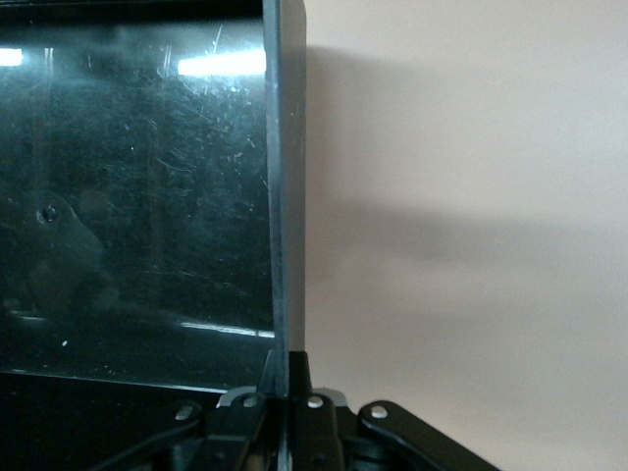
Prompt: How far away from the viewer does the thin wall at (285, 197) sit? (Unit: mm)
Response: 123 mm or so.

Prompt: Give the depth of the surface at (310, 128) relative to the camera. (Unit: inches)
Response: Close to 9.9 in.

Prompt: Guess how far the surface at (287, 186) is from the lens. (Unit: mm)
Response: 127 mm.

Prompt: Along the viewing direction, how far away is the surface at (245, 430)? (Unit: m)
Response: Its depth is about 0.102 m.

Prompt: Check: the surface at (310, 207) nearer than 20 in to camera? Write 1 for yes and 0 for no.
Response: 1

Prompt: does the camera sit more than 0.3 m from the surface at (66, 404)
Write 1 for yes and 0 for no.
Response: 0

